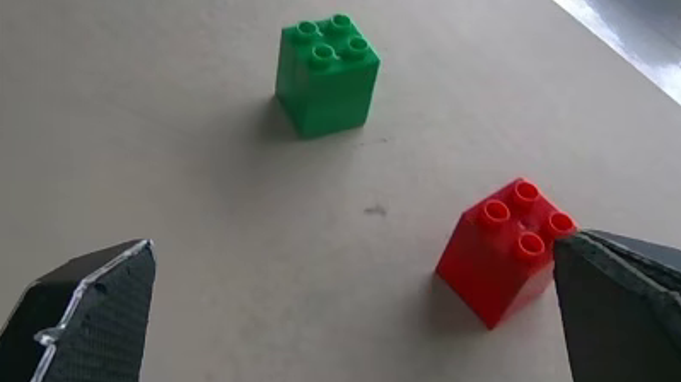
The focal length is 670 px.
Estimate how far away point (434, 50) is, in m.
0.32
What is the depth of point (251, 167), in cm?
26.2
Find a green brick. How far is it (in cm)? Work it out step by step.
Position in the image: (330, 63)
Edges: (314, 22), (340, 130)
Apparent span = sqrt((340 - 314)^2 + (130 - 22)^2) = 111 px
Actual span: about 4.4 cm
Distance from the camera = focal length * actual span / apparent span = 670 * 4.4 / 111 = 26.6 cm
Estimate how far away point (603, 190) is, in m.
0.27
